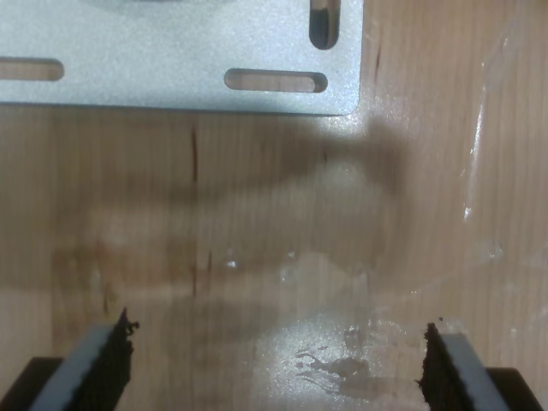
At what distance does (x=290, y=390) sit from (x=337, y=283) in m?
0.040

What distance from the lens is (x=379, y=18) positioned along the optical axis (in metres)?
0.166

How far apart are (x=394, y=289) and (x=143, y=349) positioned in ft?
0.283

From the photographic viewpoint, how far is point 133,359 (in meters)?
0.171

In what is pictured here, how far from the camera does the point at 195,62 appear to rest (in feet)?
0.518

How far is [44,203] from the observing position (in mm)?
161

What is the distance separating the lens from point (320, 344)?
18.0cm

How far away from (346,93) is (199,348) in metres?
0.096

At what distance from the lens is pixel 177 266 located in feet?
0.555

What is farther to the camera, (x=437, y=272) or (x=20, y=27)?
(x=437, y=272)

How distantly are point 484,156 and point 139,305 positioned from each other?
125 millimetres

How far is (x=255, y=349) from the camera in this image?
17.7 centimetres

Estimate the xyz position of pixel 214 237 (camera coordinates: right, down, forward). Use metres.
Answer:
(-0.021, 0.011, 0.170)

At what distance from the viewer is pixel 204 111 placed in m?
0.163

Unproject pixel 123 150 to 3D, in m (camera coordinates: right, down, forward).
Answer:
(-0.048, -0.017, 0.162)

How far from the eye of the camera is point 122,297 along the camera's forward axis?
0.168 meters

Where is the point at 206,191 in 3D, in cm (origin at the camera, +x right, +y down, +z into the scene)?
(-2.4, -0.4, 16.7)

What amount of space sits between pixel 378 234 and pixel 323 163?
0.102ft

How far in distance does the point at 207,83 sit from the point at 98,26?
0.035m
